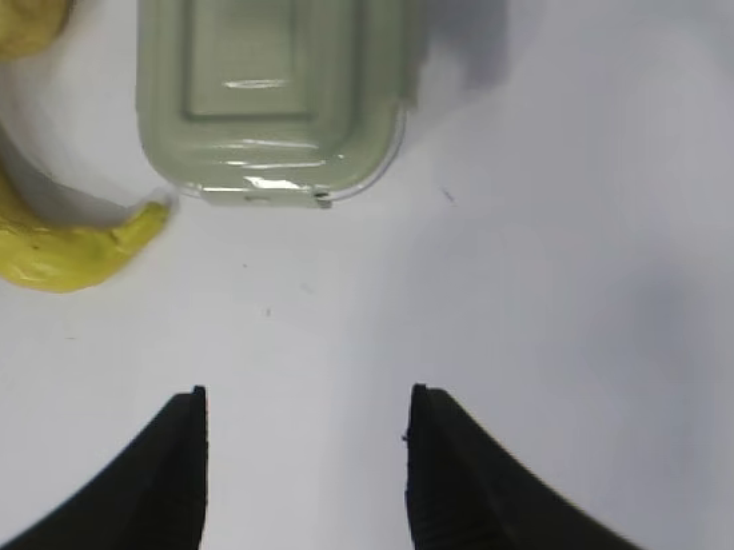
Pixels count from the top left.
- How far is it, along the gripper's heading, from the fingertips to the lunch box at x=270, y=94?
- about 13.5 cm
- Could you work out how far sideways the hand must move to line up with the lunch box?
- left by 0.9 cm
